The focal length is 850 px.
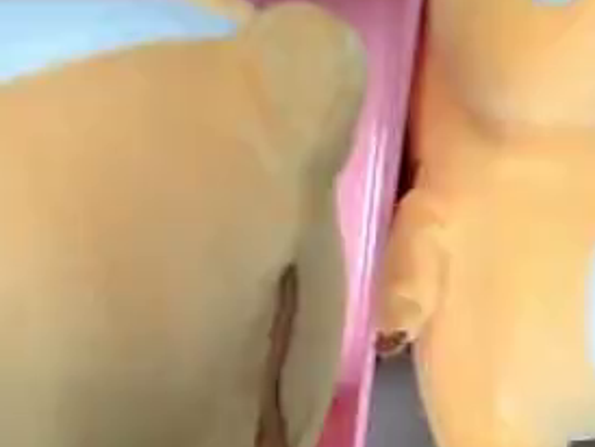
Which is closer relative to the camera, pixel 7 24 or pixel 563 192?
pixel 7 24

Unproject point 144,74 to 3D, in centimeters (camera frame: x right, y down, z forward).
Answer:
(-2.4, -2.3, 13.0)

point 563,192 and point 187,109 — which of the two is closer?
point 187,109

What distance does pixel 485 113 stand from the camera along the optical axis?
298 millimetres

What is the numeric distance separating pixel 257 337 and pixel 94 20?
0.057 metres

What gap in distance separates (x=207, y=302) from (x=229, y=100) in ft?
0.102

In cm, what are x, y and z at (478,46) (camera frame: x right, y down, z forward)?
(6.1, -6.0, 29.0)

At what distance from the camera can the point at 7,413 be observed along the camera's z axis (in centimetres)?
12.4

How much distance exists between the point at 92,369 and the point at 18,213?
26 millimetres

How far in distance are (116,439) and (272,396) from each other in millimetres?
25

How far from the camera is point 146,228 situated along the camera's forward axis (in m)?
0.125

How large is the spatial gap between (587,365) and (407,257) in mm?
77

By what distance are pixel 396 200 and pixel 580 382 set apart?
9.7 centimetres

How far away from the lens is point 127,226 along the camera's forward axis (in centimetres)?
12.4

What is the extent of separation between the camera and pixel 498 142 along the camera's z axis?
30.4cm

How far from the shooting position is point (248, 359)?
5.14 inches

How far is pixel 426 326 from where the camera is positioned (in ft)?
1.100

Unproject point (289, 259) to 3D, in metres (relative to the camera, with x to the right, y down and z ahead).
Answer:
(-0.001, 0.006, 0.131)

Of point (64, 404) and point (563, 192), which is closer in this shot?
point (64, 404)

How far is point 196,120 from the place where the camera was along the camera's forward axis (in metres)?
0.128

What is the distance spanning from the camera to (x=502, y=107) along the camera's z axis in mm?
293
